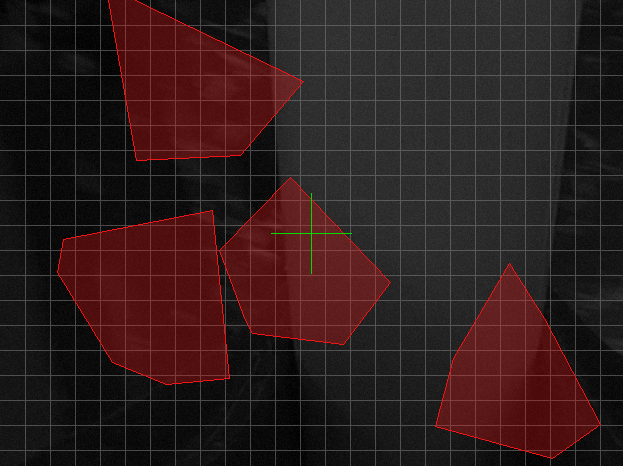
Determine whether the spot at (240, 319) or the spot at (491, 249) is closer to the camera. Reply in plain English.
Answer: The spot at (491, 249), by the look of it.
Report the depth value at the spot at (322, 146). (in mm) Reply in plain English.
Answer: Roughly 85 mm from the viewpoint.
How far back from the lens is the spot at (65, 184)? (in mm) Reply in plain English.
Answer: Maybe 620 mm.
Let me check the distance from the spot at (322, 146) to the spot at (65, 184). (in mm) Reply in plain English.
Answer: About 563 mm, straight-line.
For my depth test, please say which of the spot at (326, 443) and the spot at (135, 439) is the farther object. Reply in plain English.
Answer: The spot at (326, 443) is further away.
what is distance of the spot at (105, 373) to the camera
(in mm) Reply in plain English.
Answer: The depth is 569 mm.
